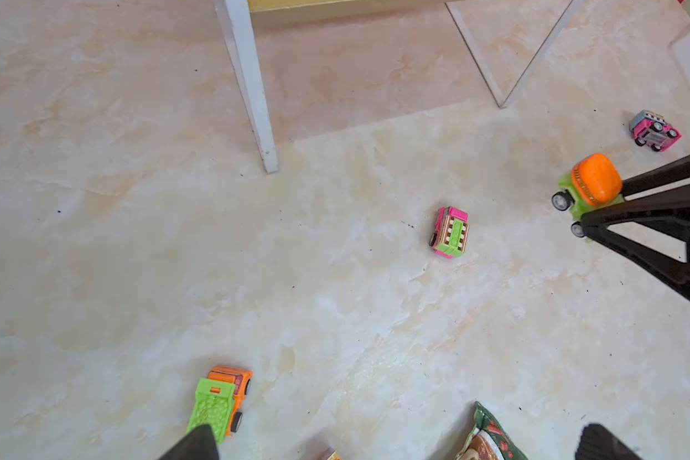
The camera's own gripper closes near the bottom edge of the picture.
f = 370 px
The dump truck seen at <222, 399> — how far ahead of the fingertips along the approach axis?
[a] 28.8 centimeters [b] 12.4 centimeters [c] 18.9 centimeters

b

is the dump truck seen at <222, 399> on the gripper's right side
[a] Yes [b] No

b

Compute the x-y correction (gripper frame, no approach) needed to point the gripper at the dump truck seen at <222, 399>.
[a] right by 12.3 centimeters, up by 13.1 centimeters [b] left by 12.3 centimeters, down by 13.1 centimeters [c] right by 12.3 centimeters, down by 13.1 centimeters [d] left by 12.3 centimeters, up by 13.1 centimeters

b

